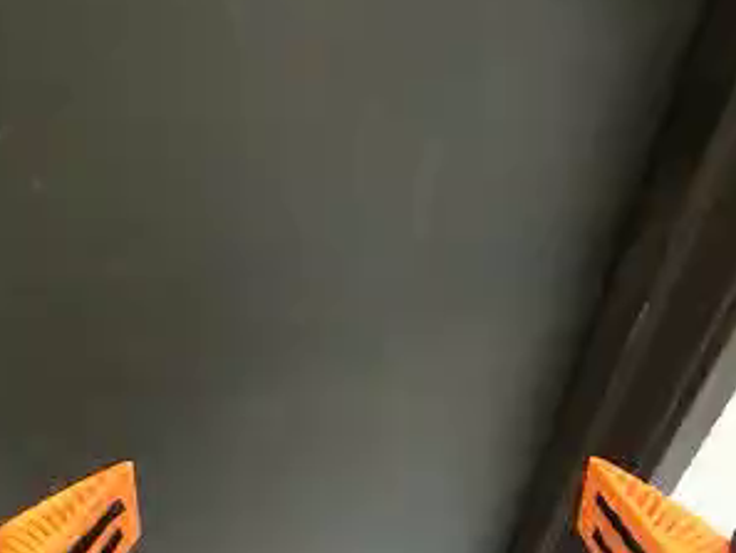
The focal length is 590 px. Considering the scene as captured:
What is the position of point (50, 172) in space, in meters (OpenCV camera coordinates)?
(-0.137, -0.044, 0.256)

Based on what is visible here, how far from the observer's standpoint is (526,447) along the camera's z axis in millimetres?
511

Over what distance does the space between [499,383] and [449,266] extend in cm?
12.9

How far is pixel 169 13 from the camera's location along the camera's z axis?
0.24m

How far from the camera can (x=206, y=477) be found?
38.3 cm

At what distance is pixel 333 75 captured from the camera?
0.28 meters

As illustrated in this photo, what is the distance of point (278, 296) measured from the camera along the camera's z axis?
1.080 ft

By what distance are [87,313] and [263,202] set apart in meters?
0.11

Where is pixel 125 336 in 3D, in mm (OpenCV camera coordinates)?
(-130, 32, 309)

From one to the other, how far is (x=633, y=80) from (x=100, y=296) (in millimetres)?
308

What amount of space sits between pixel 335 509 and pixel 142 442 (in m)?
0.18

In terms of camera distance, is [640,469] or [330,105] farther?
[640,469]

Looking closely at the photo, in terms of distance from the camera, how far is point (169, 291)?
305mm

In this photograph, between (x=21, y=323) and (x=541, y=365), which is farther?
(x=541, y=365)

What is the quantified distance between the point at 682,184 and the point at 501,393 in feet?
0.62

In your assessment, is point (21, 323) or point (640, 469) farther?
point (640, 469)

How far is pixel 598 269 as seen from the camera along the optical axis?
1.367ft

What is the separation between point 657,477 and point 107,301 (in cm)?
39.6

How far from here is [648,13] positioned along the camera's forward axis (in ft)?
1.07

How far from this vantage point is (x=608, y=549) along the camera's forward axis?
0.523ft

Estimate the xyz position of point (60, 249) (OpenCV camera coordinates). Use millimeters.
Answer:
(-144, -12, 274)
